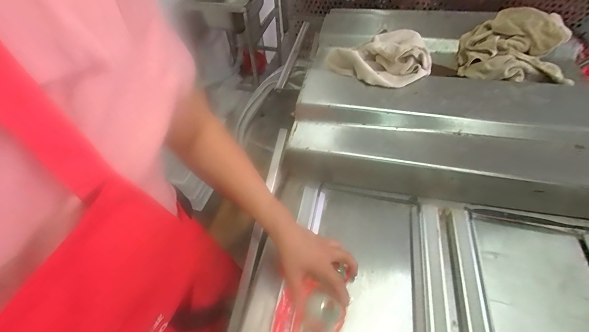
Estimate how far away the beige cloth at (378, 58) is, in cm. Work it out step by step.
Opposite edges: (328, 68), (422, 38)
Physical size ≈ 24.8 cm
Size in pixels = sqrt((422 - 328)^2 + (68 - 38)^2) = 99 px
Focal length ≈ 280 px
Distance from the camera = focal length * physical size / size in pixels = 280 * 24.8 / 99 = 70.1 cm
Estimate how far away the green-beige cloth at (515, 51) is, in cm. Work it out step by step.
Opposite edges: (457, 74), (574, 81)
Physical size ≈ 28.0 cm
Size in pixels = sqrt((574 - 457)^2 + (81 - 74)^2) = 117 px
Distance from the camera = focal length * physical size / size in pixels = 280 * 28.0 / 117 = 67.0 cm
